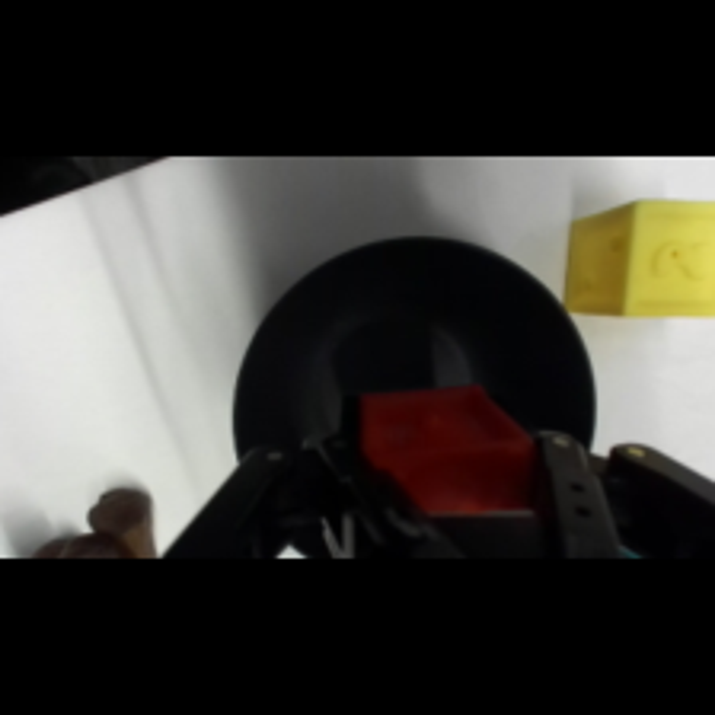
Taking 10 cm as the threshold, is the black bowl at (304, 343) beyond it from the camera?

yep

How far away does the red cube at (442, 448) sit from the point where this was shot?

11.2 cm

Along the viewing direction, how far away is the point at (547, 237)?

23.8 cm

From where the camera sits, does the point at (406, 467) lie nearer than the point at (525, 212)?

yep

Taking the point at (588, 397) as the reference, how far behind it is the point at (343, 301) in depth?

2.9 cm

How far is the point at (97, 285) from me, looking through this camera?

23.3 cm

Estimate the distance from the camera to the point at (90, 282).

23.3 cm

